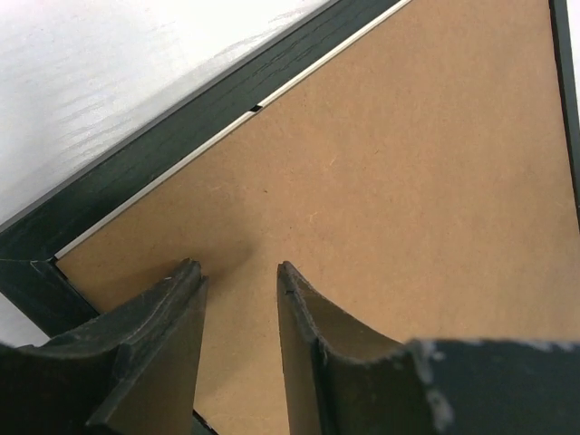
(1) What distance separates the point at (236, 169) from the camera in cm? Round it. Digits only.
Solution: 15
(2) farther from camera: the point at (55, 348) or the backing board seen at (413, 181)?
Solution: backing board seen at (413, 181)
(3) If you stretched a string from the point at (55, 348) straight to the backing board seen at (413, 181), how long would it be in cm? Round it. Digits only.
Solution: 19
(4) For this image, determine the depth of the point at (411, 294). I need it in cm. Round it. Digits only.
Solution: 23
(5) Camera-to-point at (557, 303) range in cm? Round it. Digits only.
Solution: 35
